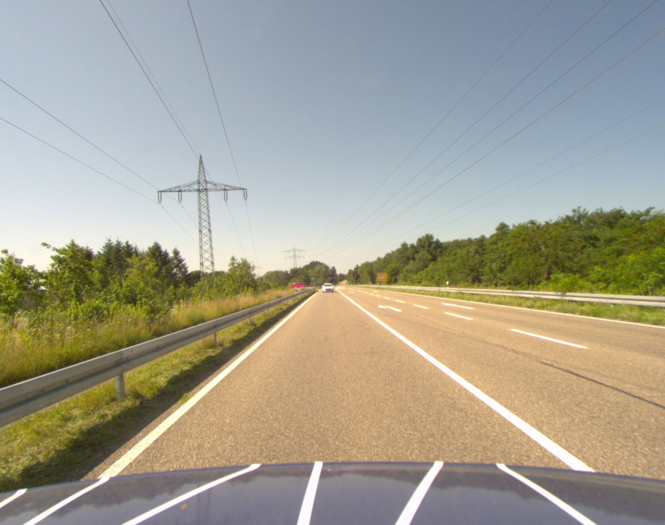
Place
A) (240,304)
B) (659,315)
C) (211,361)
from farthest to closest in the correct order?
(240,304), (659,315), (211,361)

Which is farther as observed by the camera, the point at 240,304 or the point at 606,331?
the point at 240,304

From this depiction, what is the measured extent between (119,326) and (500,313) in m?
15.0

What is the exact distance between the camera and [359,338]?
10272mm

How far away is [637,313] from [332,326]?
10169 mm

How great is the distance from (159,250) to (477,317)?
66051 mm

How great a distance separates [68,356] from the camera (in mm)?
8061

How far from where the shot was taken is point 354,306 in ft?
75.3

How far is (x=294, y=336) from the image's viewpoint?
11277mm

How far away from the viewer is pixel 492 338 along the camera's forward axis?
967 cm

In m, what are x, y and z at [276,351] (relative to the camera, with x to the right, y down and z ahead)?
(-1.43, 2.23, 8.72)

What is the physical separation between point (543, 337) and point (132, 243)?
77997 millimetres

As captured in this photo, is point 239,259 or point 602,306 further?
point 239,259

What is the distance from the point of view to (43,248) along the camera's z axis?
14.2 m

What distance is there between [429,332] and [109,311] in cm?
1060

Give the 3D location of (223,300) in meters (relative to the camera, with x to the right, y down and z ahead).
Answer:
(-7.20, 2.47, 22.85)

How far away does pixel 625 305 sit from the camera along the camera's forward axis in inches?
489

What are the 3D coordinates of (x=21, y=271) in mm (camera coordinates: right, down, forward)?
(-12237, 348, 13436)

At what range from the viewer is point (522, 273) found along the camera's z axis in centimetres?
3123

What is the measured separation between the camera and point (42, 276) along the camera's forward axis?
526 inches

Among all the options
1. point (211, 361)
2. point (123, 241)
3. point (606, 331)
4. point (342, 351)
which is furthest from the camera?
point (123, 241)

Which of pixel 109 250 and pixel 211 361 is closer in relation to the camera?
pixel 211 361

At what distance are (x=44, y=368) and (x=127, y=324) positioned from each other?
3121mm
